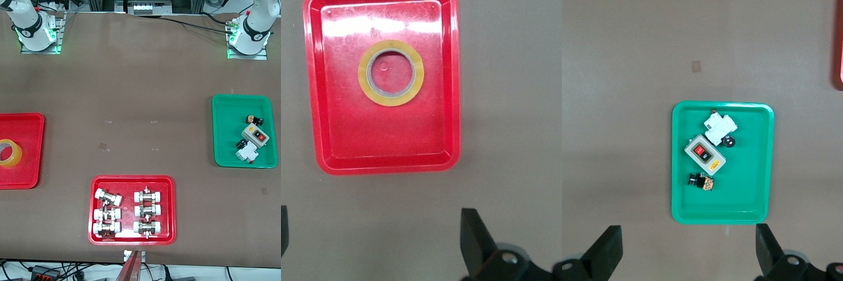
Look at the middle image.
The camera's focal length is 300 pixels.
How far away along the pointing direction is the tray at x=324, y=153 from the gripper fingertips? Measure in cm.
Roughly 37.8 cm ahead of the tips.
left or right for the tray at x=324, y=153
My answer: left.
